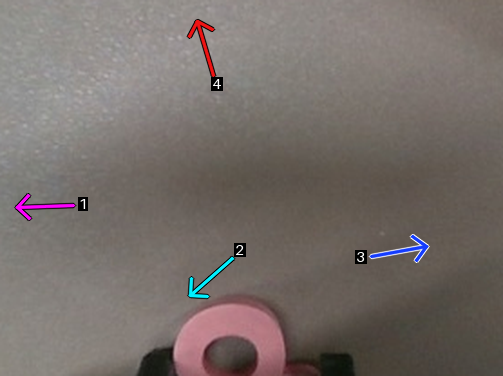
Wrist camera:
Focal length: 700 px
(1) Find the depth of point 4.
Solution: around 6.3 inches
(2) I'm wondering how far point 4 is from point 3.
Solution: around 3.0 inches
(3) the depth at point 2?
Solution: around 6.5 inches
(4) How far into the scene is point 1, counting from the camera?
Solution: around 6.3 inches
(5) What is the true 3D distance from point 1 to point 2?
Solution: around 1.7 inches
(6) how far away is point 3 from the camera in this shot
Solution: around 6.5 inches
